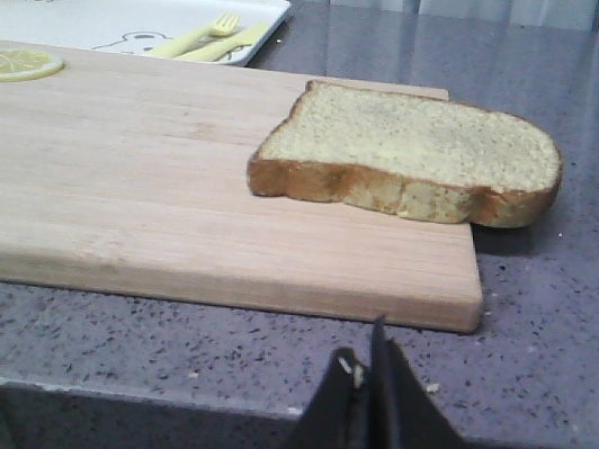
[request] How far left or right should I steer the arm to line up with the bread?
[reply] Best guess: 0.8 inches to the right.
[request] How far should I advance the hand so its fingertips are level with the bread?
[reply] 6.2 inches forward.
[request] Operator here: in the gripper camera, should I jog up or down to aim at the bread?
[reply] Move the hand up.
